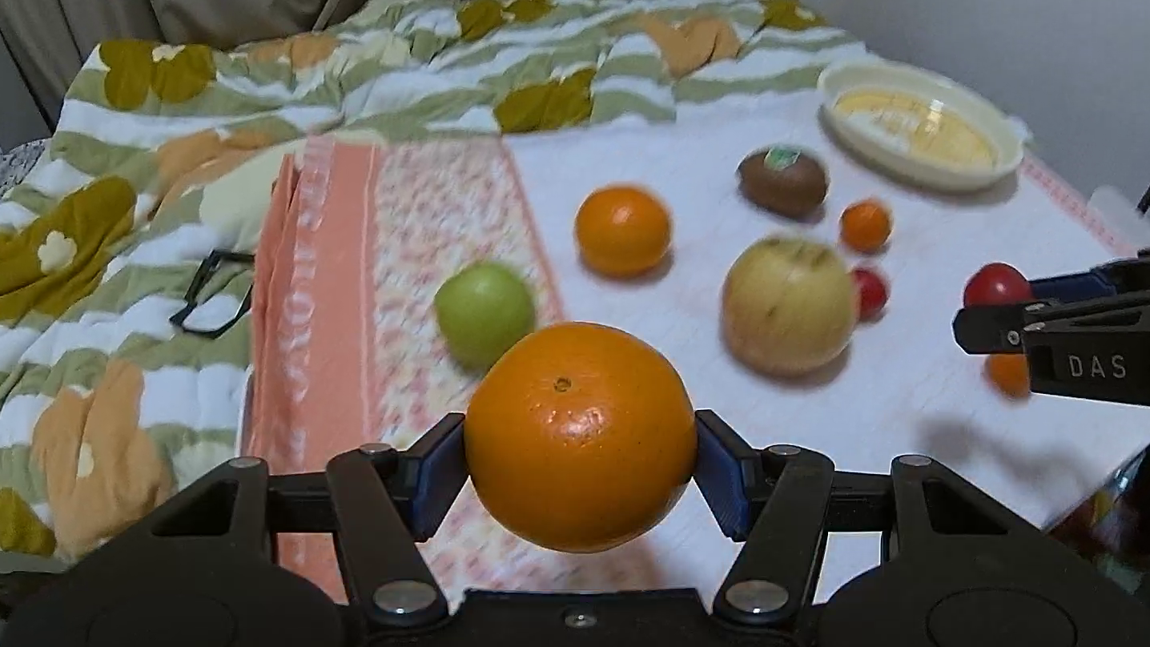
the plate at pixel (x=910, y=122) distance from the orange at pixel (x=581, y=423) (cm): 51
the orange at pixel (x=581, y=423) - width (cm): 5
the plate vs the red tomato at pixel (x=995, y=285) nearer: red tomato
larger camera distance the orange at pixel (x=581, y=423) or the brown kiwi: brown kiwi
